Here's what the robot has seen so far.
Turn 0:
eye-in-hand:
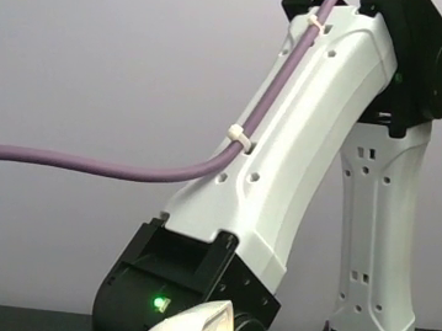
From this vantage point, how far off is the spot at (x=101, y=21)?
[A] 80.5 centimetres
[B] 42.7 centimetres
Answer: [A] 80.5 centimetres
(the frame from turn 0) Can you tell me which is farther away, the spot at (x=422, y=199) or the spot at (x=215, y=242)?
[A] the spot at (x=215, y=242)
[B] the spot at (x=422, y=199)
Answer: [B] the spot at (x=422, y=199)
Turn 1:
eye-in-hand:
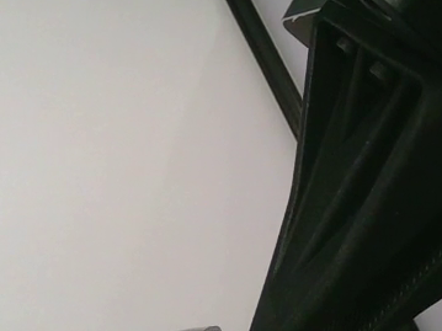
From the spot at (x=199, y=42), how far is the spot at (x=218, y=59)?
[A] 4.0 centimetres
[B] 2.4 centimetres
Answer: [A] 4.0 centimetres
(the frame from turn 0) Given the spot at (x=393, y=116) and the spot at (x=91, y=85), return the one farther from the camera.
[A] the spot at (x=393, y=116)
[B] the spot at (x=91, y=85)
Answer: [B] the spot at (x=91, y=85)
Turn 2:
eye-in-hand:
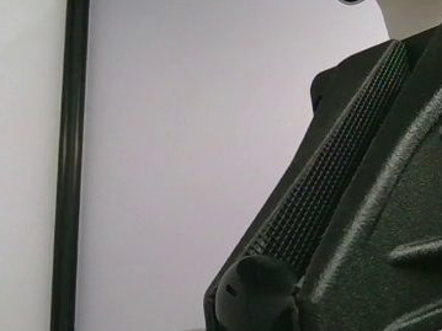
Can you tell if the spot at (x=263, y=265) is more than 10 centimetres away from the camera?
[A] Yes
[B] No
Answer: [B] No
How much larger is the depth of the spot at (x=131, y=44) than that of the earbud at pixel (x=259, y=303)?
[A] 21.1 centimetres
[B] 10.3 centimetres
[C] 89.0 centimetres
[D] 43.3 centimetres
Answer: [C] 89.0 centimetres
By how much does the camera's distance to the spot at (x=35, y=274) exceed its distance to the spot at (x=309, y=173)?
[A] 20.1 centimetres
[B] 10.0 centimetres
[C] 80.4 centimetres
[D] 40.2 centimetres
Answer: [C] 80.4 centimetres
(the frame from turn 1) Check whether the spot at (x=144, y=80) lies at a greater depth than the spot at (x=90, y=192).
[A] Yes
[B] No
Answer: [A] Yes
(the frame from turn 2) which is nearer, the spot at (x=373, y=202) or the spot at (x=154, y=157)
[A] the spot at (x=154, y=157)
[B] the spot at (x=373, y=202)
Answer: [B] the spot at (x=373, y=202)
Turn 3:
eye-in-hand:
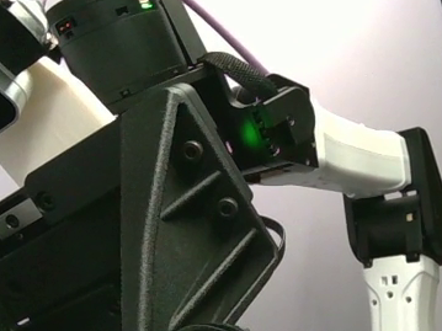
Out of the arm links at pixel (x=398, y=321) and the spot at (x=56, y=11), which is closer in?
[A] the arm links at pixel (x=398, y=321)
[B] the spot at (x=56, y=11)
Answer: [B] the spot at (x=56, y=11)
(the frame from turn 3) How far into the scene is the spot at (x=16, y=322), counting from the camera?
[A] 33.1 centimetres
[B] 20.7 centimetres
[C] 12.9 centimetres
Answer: [B] 20.7 centimetres
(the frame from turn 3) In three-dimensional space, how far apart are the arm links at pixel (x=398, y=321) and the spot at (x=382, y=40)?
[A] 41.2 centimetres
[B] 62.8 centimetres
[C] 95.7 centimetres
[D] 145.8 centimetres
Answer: [A] 41.2 centimetres
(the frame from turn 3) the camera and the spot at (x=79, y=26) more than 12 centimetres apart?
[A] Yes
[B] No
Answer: [A] Yes
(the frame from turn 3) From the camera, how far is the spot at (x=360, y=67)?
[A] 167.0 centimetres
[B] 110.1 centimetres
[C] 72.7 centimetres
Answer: [C] 72.7 centimetres
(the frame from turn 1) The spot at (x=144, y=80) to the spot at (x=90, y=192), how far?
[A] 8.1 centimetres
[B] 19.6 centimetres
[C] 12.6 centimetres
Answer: [B] 19.6 centimetres
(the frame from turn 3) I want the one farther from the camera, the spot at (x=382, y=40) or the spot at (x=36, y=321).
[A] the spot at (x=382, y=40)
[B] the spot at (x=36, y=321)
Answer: [A] the spot at (x=382, y=40)
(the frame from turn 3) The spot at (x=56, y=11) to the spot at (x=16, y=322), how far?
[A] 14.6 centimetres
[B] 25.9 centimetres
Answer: [A] 14.6 centimetres
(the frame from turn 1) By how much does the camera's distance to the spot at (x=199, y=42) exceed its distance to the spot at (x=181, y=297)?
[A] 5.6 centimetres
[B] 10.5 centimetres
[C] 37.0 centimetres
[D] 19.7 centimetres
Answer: [D] 19.7 centimetres
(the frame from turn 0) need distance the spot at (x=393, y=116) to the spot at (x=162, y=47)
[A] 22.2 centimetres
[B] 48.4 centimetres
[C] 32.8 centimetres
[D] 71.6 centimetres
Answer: [B] 48.4 centimetres
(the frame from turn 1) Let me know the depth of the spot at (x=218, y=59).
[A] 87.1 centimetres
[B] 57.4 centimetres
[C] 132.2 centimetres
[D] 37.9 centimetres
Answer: [A] 87.1 centimetres
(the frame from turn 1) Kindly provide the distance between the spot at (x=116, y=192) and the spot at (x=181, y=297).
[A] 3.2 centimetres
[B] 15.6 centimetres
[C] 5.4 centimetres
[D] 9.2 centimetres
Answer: [B] 15.6 centimetres
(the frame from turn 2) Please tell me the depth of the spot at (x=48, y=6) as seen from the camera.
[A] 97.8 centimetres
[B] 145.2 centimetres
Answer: [A] 97.8 centimetres
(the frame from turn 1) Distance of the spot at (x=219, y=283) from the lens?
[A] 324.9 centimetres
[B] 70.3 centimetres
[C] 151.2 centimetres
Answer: [B] 70.3 centimetres
